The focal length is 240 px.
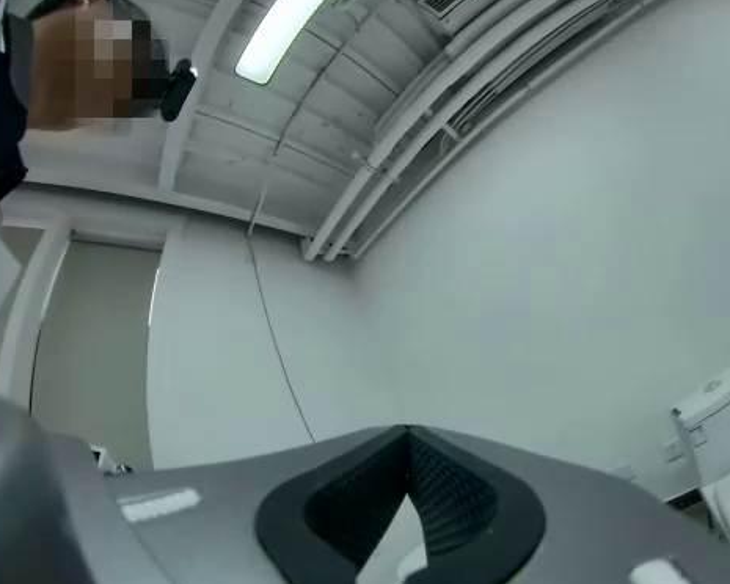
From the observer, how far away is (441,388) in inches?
53.62

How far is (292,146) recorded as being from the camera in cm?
152.6

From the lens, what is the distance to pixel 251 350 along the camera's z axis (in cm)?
130.3

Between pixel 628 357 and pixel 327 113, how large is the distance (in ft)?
7.007

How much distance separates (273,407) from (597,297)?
1.699 m

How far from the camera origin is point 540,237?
1.010 metres

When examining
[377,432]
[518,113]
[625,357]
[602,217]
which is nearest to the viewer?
[377,432]

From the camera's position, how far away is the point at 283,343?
4.731ft

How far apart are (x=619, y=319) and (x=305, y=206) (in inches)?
87.34

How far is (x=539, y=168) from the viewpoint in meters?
1.035

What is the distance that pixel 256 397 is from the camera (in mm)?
1153

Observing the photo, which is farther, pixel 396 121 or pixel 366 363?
pixel 366 363

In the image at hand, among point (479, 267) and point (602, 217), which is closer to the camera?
point (602, 217)

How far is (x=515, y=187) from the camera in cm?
114.4

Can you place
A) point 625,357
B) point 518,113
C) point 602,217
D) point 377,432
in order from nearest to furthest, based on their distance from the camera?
point 377,432, point 625,357, point 602,217, point 518,113

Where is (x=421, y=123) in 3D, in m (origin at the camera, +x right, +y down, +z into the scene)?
(0.311, -1.074, 1.320)

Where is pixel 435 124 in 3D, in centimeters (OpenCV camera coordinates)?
(38.6, -103.6, 126.6)

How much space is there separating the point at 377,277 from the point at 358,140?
3.449 ft

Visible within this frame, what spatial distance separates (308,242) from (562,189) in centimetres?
181.6

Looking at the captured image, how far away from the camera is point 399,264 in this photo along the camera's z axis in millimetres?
1798

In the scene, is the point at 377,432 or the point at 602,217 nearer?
the point at 377,432

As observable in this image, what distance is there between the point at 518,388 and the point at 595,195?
42.39 inches

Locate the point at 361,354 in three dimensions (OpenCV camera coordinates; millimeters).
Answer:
(-30, 460, 1735)
